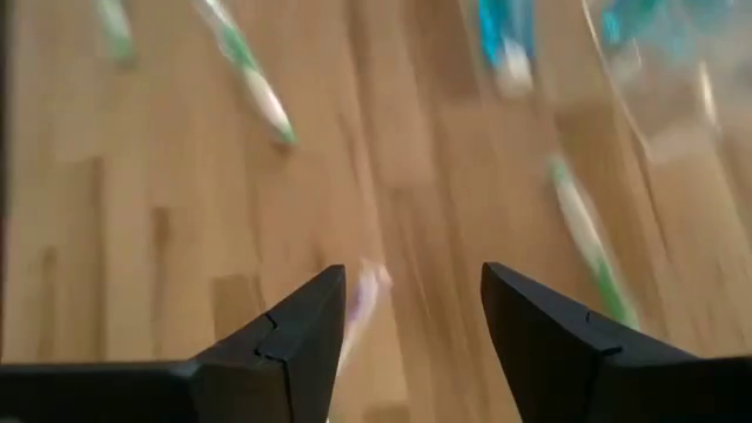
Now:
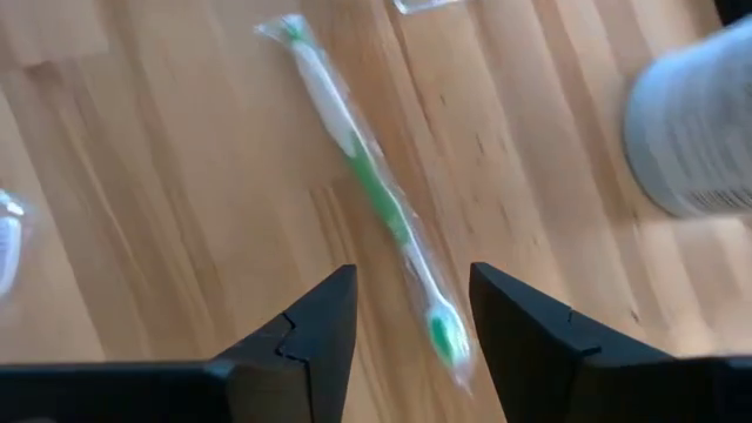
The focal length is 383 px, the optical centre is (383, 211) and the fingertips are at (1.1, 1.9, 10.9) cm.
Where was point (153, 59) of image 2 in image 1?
[458, 187]
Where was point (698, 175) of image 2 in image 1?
out of view
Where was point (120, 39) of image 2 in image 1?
[441, 173]
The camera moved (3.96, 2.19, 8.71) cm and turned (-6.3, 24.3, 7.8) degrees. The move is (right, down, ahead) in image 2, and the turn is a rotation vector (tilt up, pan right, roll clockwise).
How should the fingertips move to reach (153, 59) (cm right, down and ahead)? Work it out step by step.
Same point in image 1: (458, 187)
Lens distortion: small
Without the rotation = (458, 187) rotated by (6.3, -24.3, -7.8) degrees = (286, 144)
Shift in x = 286 - 153 = 133 px
Pixels from centre = 286 - 383 = -97 px
Depth = (focal length * move right - pixels from centre * move ahead) / shift = (383 * 3.96 - (-97) * 8.71) / 133 = (1516.68 - (-844.87)) / 133 = 2361.55 / 133 = 17.8 cm
Right of the camera ≈ -10.9 cm
Down from the camera ≈ -7.2 cm
Offset = (right, down, depth) - fingertips = (-10.9, -7.2, 17.8) - (1.1, 1.9, 10.9) = (-12.0, -9.1, 6.9) cm
Is that point where the fingertips would close? no
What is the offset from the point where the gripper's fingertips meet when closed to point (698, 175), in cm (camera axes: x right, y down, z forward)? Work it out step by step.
Same point in image 1: out of view, so can't triangulate
Estimated depth ≈ 20.9 cm
Right of the camera ≈ 17.5 cm
Down from the camera ≈ -2.0 cm
Offset = (right, down, depth) - fingertips = (17.5, -2.0, 20.9) - (1.1, 1.9, 10.9) = (16.4, -3.9, 10.0) cm
Is that point where the fingertips would close? no
